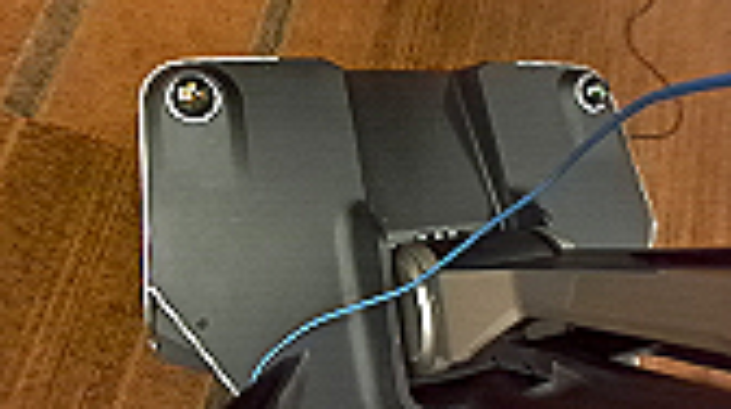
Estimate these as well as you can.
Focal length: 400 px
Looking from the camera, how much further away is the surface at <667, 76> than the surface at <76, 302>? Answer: 0.491 meters behind.
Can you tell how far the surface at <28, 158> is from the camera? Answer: It's about 0.611 meters away.
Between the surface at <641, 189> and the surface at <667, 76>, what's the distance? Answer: Best guess: 0.748 meters.
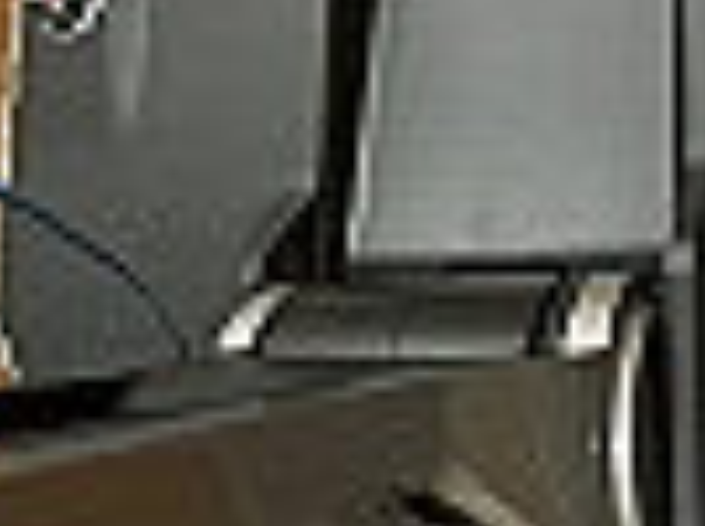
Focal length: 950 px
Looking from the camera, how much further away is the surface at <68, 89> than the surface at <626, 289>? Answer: 0.264 meters behind.
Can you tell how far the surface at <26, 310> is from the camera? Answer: It's about 0.600 meters away.
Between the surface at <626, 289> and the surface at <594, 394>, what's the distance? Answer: Best guess: 0.046 meters.
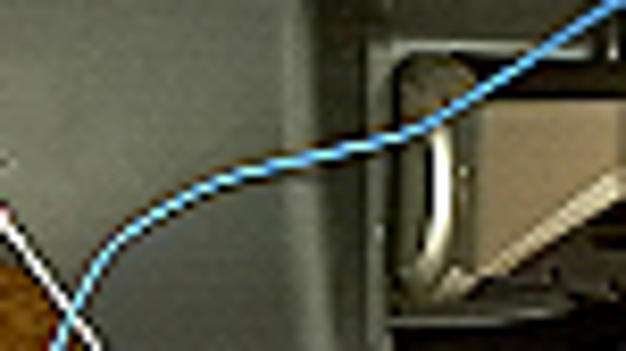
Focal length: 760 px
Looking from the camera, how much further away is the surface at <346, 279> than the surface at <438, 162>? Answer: 0.075 meters behind.
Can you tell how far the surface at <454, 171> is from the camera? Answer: It's about 0.333 meters away.
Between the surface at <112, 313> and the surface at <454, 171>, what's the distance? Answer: Best guess: 0.187 meters.
